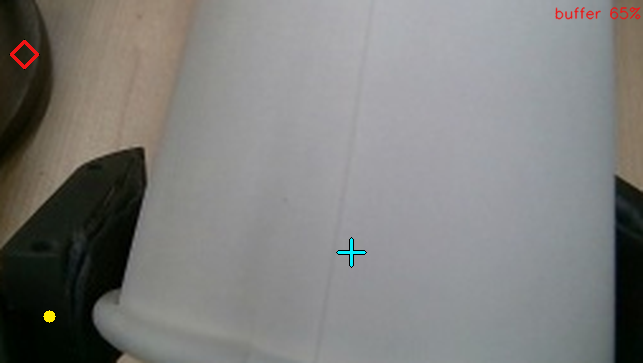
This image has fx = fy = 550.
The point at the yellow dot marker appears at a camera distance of 6.5 cm.
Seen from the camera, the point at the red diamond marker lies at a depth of 17.4 cm.
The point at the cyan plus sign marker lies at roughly 5.3 cm from the camera.
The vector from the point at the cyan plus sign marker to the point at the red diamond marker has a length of 16.5 cm.
